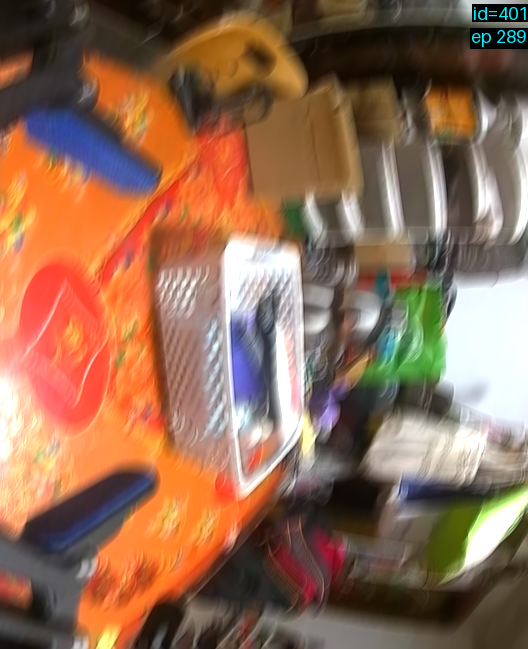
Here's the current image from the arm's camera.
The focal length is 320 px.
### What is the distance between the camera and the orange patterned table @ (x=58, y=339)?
10.9 in

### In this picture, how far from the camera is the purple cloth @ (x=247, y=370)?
16.6 in

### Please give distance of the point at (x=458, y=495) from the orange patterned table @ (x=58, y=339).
40.7 in

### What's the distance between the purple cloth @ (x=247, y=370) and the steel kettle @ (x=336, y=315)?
9.9 in

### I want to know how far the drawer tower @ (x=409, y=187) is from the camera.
23.0 in

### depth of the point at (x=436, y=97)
34.5 in

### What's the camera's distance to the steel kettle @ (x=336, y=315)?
23.7 in

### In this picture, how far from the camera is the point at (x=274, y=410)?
16.7 in

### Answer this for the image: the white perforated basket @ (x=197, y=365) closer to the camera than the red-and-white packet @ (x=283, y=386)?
Yes

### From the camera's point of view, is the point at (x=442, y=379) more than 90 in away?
No

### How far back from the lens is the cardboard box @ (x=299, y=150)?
20.7 in

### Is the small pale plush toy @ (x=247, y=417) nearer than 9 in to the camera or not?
No

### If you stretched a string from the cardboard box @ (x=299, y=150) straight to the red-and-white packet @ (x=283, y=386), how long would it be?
16.3 in

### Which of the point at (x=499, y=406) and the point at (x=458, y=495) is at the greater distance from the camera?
The point at (x=499, y=406)

